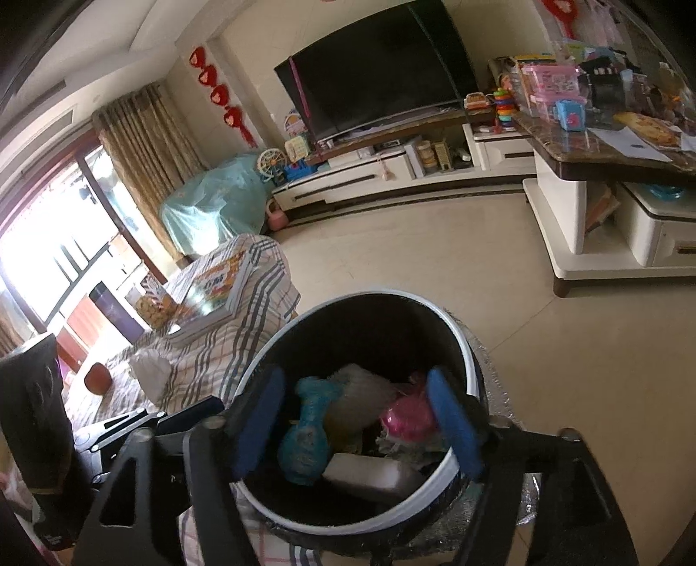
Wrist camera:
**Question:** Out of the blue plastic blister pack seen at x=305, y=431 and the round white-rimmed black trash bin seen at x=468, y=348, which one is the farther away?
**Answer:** the blue plastic blister pack

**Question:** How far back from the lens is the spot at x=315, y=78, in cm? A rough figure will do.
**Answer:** 128 centimetres

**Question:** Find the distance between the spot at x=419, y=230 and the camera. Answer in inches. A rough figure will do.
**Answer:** 51 inches

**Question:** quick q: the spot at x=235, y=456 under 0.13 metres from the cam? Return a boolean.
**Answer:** true

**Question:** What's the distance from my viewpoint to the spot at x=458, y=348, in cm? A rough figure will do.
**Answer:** 17 centimetres

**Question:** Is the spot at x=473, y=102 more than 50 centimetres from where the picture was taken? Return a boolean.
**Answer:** true

